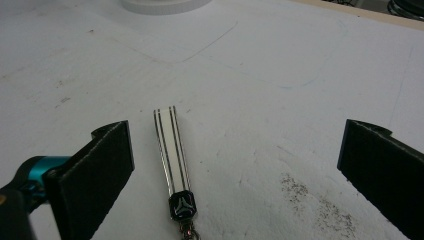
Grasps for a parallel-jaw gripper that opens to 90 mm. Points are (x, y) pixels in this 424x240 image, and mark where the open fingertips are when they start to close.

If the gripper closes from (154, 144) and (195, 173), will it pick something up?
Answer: No

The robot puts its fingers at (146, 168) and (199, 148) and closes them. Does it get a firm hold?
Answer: Yes

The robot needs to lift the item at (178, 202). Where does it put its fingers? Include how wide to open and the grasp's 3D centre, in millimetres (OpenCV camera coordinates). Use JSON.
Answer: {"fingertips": [[148, 166], [199, 153]], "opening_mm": 39, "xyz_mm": [-28, 30, 161]}

